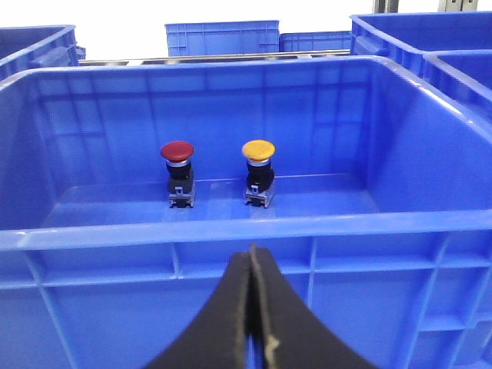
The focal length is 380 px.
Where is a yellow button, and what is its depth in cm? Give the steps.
Position in the image: (258, 150)
Endpoints: (242, 150), (274, 150)
Apparent span = 274 − 242 = 32 px
Actual span ≈ 3.6 cm
Depth = focal length × actual span ÷ apparent span = 380 × 3.6 ÷ 32 = 42.8 cm
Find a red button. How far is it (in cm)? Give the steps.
Position in the image: (177, 151)
Endpoints: (161, 151), (193, 151)
Apparent span = 193 − 161 = 32 px
Actual span ≈ 3.6 cm
Depth = focal length × actual span ÷ apparent span = 380 × 3.6 ÷ 32 = 42.8 cm
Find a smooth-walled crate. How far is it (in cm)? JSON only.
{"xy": [374, 226], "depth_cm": 16.6}
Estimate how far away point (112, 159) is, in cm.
48.3
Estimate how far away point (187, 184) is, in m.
0.441
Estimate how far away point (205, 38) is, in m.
1.173
